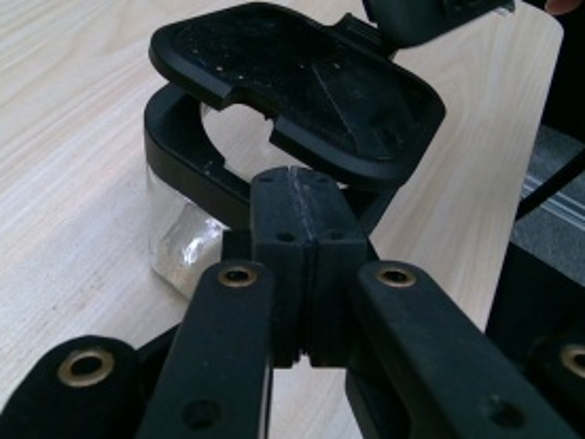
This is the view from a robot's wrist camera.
**Question:** I want to know how far pixel (11,153) is from the camera.
**Answer:** Roughly 0.204m.

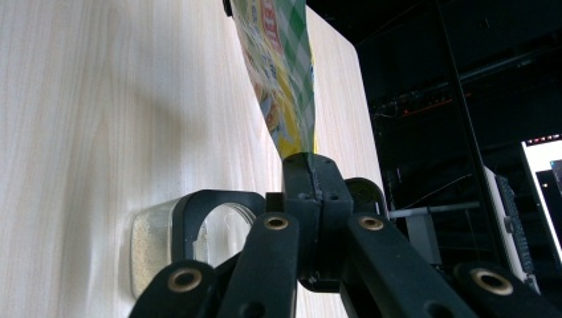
**Question:** I want to know how far pixel (215,236) is from the camera.
**Answer:** Roughly 0.274m.

